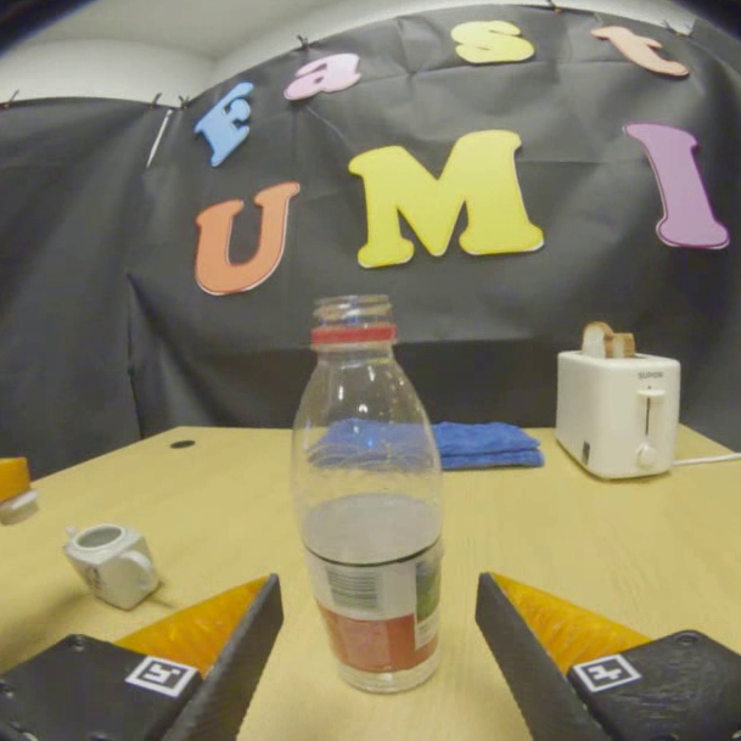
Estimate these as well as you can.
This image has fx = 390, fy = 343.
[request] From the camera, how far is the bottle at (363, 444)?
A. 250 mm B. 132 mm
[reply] B
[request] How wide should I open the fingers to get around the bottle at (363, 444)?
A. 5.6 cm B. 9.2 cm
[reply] A
